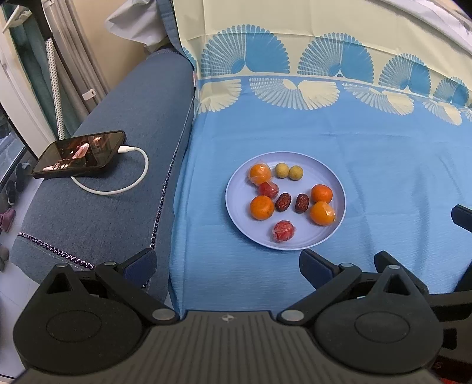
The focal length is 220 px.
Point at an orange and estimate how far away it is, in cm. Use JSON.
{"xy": [261, 204], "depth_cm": 33.2}
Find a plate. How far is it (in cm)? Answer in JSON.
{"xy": [241, 191], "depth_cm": 37.7}
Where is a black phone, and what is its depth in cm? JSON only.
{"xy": [85, 155], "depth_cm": 24.4}
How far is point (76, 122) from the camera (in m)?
0.663
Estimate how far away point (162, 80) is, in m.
0.443
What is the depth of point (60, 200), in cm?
21.3
